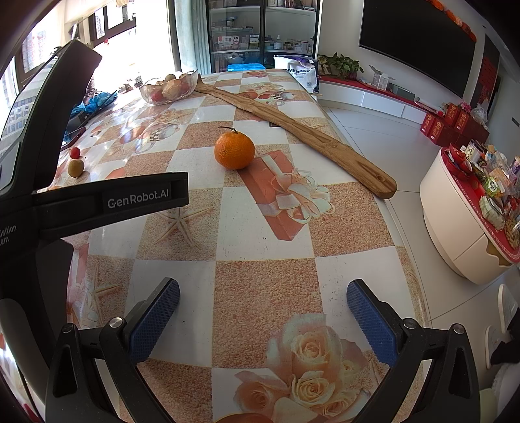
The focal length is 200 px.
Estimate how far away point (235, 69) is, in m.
1.067
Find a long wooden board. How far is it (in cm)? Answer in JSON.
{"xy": [292, 130], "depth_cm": 20.6}
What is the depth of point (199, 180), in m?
0.169
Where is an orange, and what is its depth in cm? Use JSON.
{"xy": [234, 150], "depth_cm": 15.5}
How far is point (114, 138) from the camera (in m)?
0.235
